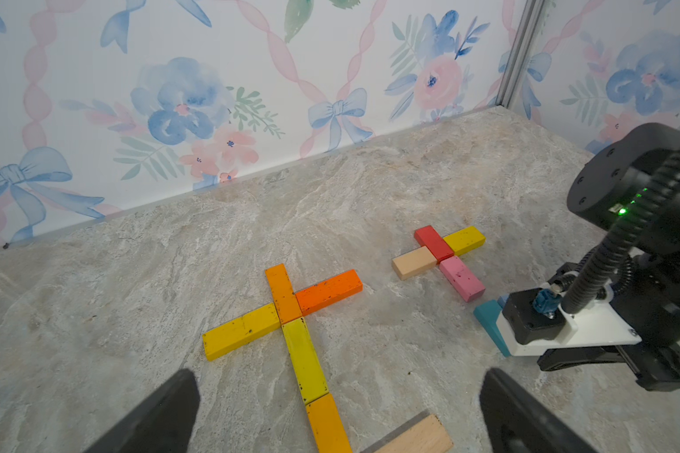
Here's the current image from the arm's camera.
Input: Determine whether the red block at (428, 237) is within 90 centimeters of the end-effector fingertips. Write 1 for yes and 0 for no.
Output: 1
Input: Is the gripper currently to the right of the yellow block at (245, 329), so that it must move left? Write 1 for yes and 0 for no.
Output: 1
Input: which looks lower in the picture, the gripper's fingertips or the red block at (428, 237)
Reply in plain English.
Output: The gripper's fingertips are lower in the picture.
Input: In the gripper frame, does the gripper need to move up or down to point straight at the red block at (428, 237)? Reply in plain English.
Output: For pointing at the red block at (428, 237), the required vertical shift in the gripper's frame is down.
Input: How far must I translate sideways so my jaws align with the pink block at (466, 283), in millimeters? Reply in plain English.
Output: Measured left/right from the fingertips, the pink block at (466, 283) sits 171 millimeters to the right.
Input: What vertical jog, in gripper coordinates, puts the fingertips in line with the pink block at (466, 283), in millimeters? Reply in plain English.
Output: The gripper's vertical error to the pink block at (466, 283), expressed in its own frame, is 178 millimeters down.
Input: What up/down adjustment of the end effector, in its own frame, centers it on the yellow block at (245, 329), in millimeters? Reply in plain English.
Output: In gripper coordinates, the vertical correction needed to align with the yellow block at (245, 329) is 198 millimeters down.
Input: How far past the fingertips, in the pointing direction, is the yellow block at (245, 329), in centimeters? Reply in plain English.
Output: Along the tool axis, the yellow block at (245, 329) sits beyond the tool tip by 20.1 centimeters.
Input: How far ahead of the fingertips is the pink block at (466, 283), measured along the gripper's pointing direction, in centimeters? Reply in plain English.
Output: Projected onto the approach axis, the distance from the fingertips to the pink block at (466, 283) comes to 25.7 centimeters.
